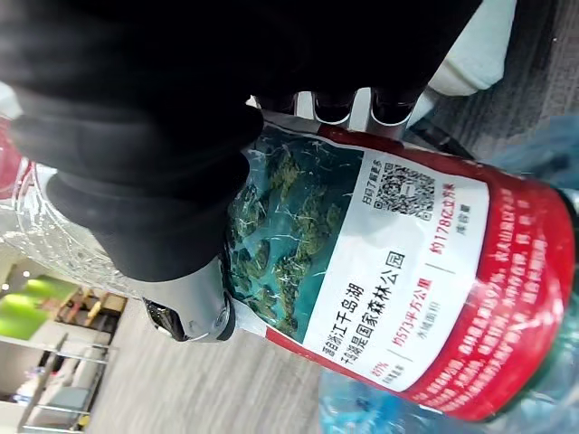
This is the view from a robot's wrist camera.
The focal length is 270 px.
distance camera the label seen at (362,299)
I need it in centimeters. Maybe 7.5 cm.
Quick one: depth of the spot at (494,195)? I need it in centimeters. Roughly 7.7 cm.
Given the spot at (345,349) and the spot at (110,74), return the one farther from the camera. The spot at (345,349) is further.
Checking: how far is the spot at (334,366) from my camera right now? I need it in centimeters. Looks like 8.8 cm.
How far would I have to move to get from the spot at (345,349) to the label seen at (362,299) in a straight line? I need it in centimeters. Approximately 1.7 cm.
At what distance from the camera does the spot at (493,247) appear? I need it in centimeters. 7.3 cm from the camera.
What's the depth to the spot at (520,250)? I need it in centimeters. Roughly 7.3 cm.
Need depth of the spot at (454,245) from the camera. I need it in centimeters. Its depth is about 7.3 cm.
